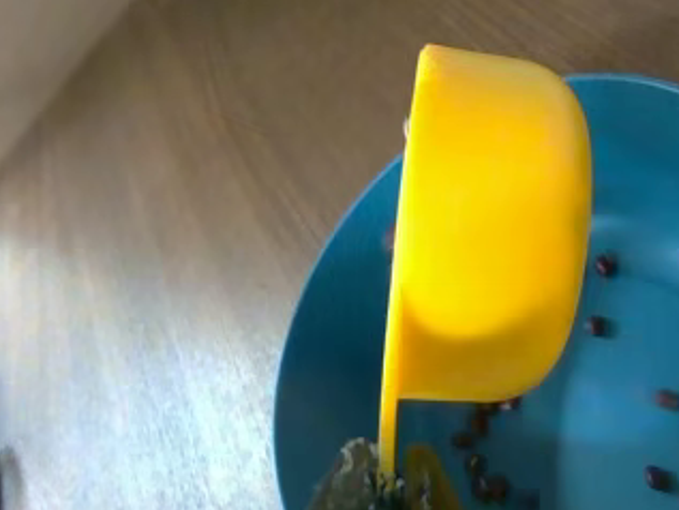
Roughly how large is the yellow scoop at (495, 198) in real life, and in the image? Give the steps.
Actual size ≈ 5.6 cm
Opposite edges: (474, 402), (510, 59)
Size in the image = √((510 − 474)² + (402 − 59)²) = 345 px
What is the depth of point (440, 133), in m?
0.103
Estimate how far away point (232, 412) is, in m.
0.399
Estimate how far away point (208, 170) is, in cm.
54.5
